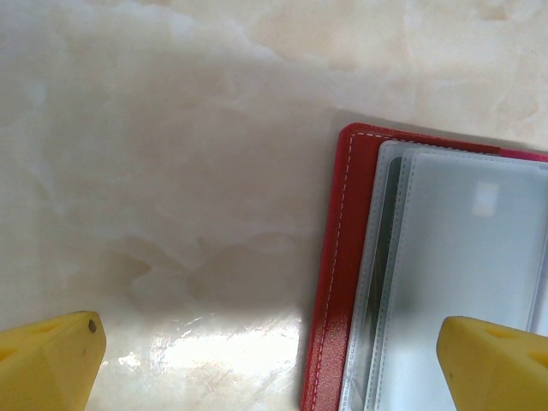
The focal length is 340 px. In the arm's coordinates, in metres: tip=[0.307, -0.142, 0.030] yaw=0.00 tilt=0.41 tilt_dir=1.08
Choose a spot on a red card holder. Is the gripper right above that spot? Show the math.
Red card holder: at (360, 140)
Spot straight below the gripper: (259, 306)
Offset right in the picture ~ 0.031 m
Offset up in the picture ~ 0.054 m
Picture right, in the arm's axes = (cos(yaw), sin(yaw)) = (cos(0.00), sin(0.00)) = (1.000, 0.000)
Picture up, in the arm's axes = (-sin(yaw), cos(yaw)) = (0.000, 1.000)
Move = offset right * picture right + offset up * picture up = 0.031 * (1.000, 0.000) + 0.054 * (0.000, 1.000) = (0.031, 0.054) m
Target = tip + move = (0.307, -0.142) + (0.031, 0.054) = (0.338, -0.088) m
Distance to move = sqrt(0.031**2 + 0.054**2) = 0.062 m
Lined up (within 0.02 m)? 0.062 >= 0.02, so no
